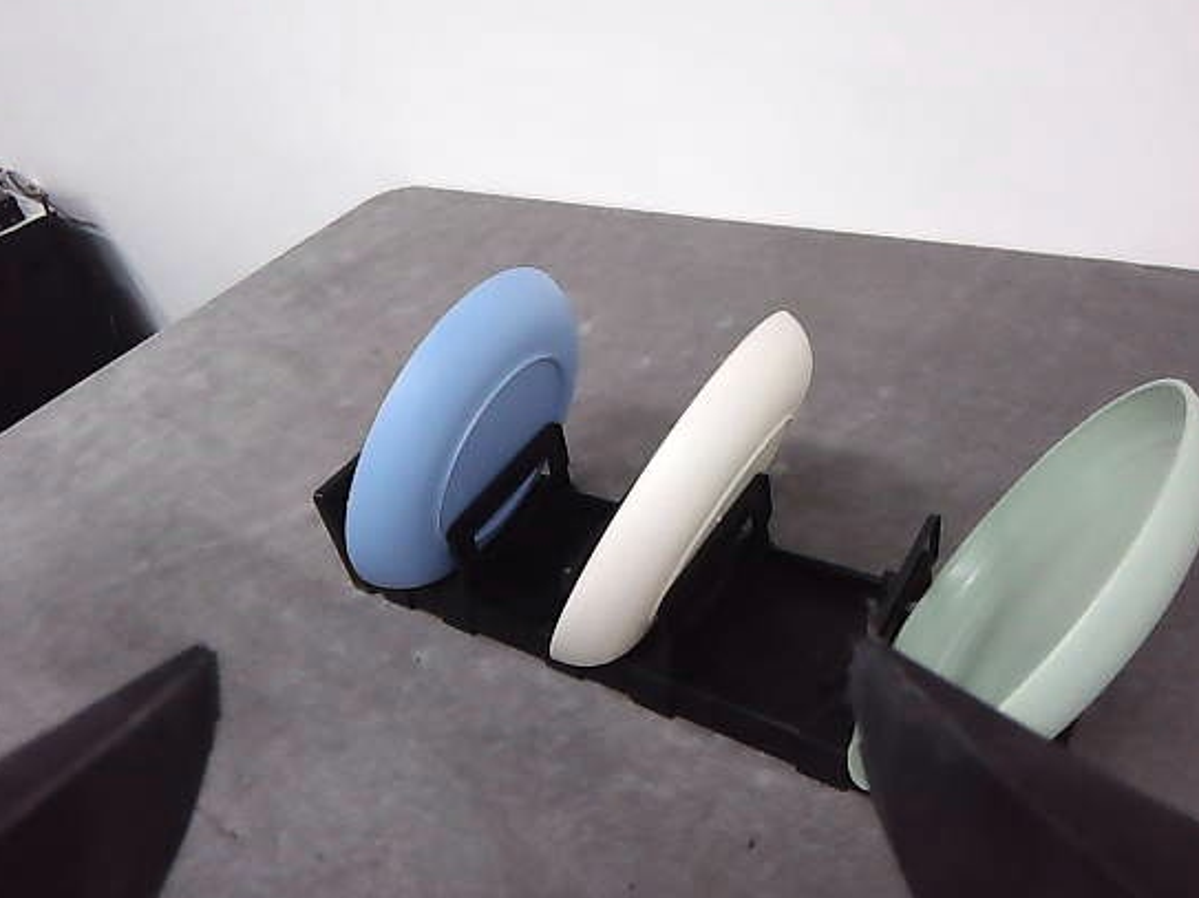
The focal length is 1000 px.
the white plate at 725,437 long side (inches): 6.8
true distance the round blue plate at 489,378 to the white plate at 725,437 (inches): 5.6
distance camera to the white plate at 725,437 (inches): 15.4
